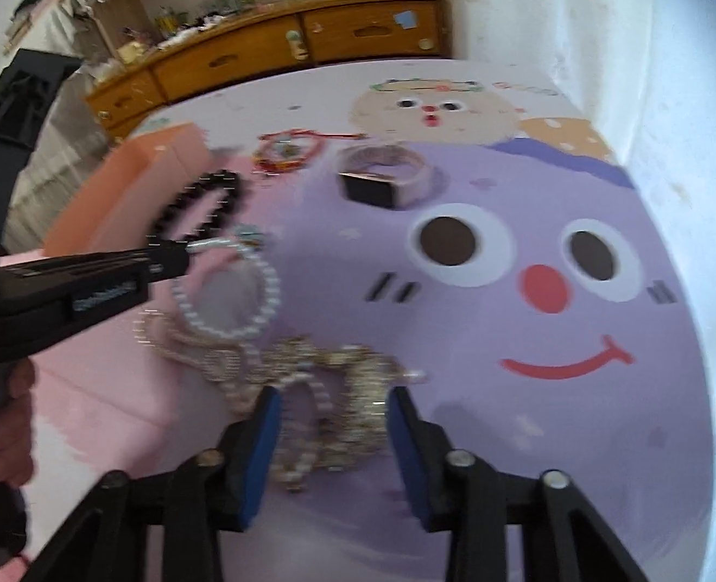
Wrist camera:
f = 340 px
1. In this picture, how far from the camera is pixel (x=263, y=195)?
0.252 m
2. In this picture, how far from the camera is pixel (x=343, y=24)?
0.630 m
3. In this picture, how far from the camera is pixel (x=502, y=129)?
0.264 m
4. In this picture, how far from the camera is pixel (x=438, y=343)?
0.165 m
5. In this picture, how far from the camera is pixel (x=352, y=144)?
0.273 m
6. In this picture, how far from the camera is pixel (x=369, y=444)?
0.141 m
